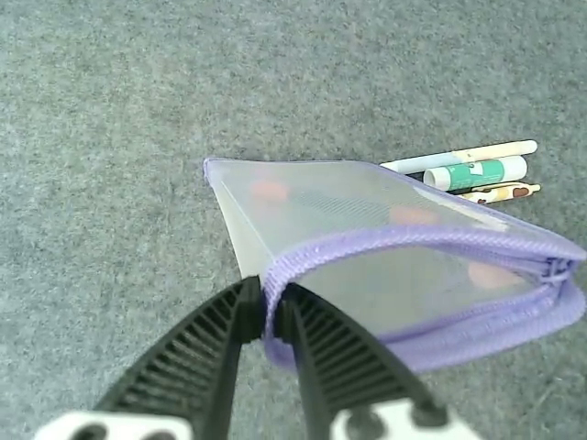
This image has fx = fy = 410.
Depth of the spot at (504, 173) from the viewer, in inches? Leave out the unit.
13.1
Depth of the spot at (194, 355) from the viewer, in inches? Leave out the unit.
3.7
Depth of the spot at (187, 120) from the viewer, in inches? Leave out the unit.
12.5
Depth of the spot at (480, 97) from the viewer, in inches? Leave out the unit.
14.3
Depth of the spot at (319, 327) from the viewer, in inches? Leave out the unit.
4.1
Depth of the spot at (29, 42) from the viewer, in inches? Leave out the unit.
12.2
